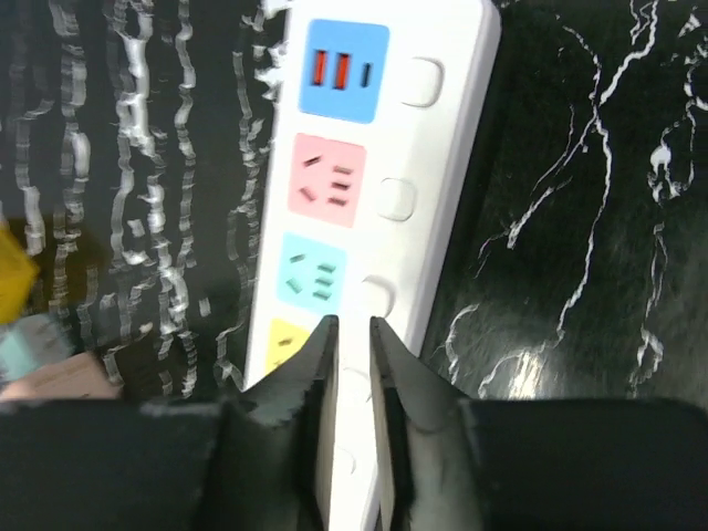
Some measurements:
1. What's the distance between the surface at 476,332 and the surface at 384,87?
111 mm
2. what is distance of the surface at 173,242 to the camera
263 mm
3. Which is farther away in this picture, the surface at 134,257 or the surface at 476,332?
the surface at 134,257
4. I'm trying to tell which is farther from the camera, the surface at 127,136 or the surface at 550,209.
the surface at 127,136
5. Could you work out the distance between the surface at 173,242 and the surface at 134,257?
39 mm
6. what is distance of the surface at 134,276 to the camera
285 mm
7. How far is the surface at 384,87 from me, looking through this camera?
158 mm
8. Can you measure the surface at 127,136 to the surface at 550,209?
240 mm
